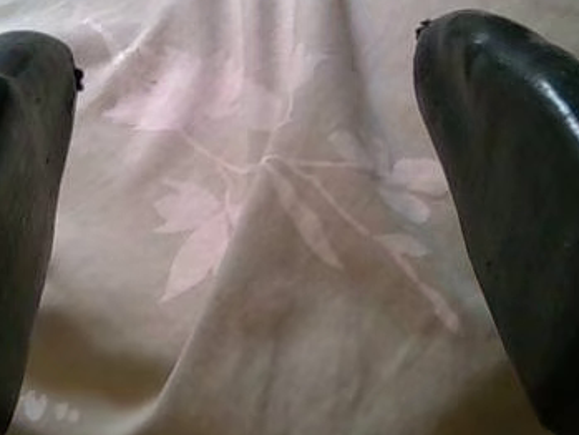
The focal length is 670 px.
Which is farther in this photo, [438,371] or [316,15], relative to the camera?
[316,15]

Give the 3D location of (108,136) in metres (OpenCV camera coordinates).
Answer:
(-0.076, -0.034, 0.275)

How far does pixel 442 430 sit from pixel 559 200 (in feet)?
0.481

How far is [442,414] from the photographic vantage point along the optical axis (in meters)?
0.200

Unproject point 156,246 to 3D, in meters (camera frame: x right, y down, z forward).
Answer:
(-0.047, 0.010, 0.238)

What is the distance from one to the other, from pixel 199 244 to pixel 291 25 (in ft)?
0.373

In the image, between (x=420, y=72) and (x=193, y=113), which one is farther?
(x=193, y=113)

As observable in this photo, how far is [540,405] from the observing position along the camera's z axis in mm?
77

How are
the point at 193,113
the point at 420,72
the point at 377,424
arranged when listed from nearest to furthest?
1. the point at 420,72
2. the point at 377,424
3. the point at 193,113

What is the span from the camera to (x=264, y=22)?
29.6 cm

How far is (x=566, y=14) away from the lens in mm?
281

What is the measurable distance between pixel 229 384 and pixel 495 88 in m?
0.147

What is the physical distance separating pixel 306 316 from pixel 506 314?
0.418ft

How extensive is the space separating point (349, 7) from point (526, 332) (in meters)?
0.245

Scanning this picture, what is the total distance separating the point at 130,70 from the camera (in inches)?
11.62

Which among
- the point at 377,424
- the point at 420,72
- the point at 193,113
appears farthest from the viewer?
the point at 193,113

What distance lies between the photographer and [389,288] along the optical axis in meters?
0.210

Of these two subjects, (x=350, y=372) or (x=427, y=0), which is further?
(x=427, y=0)

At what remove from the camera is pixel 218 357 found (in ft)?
0.670

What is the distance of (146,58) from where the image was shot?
298 mm

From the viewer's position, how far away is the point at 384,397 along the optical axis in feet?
0.653

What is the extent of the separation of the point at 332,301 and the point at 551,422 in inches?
5.25

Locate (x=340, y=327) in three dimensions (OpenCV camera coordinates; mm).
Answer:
(15, 32, 206)
